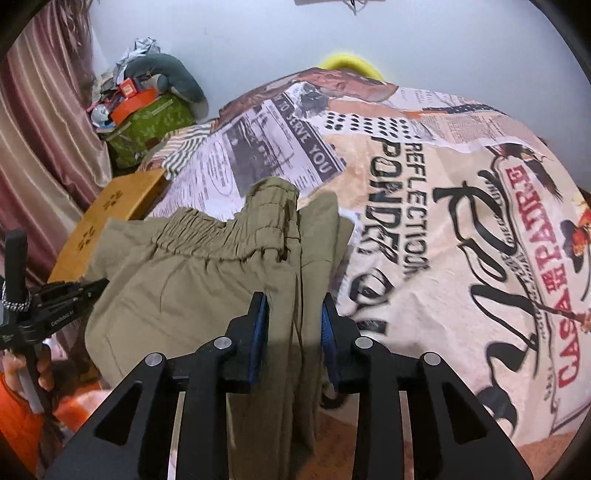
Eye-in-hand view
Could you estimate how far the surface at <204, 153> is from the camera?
37.9 cm

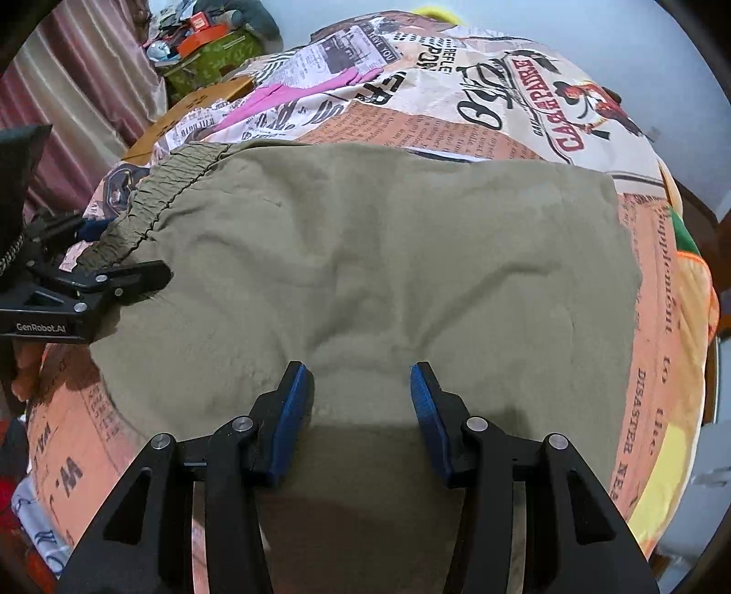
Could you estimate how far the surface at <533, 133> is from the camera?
22.7 cm

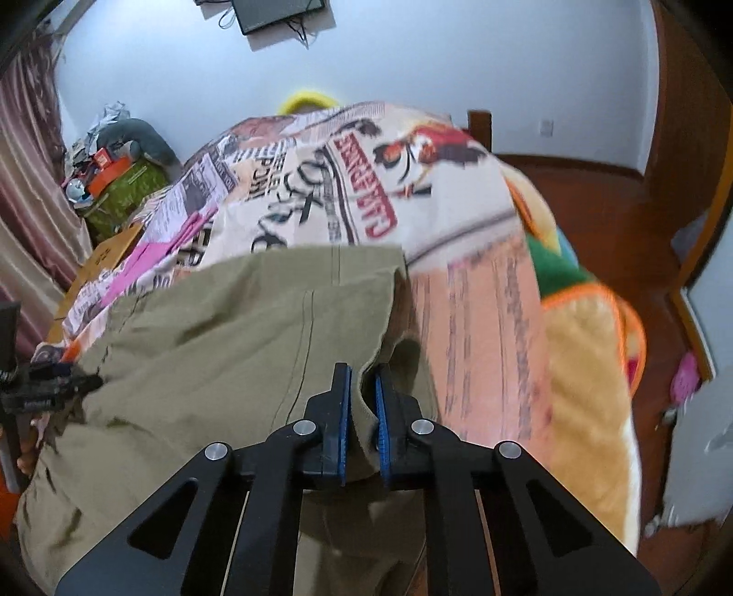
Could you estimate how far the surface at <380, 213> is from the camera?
29.8 cm

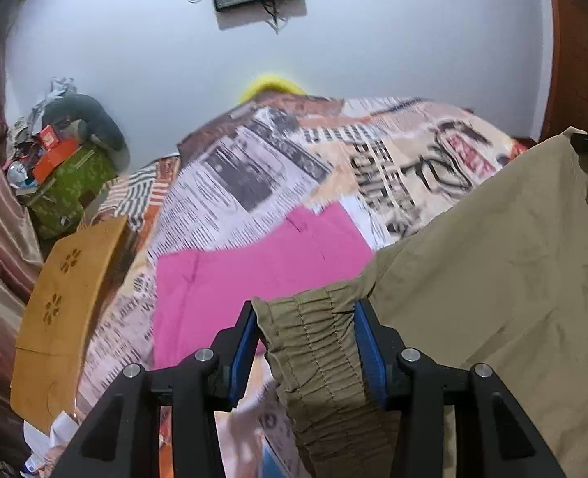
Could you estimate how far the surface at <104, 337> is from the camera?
19.7 cm

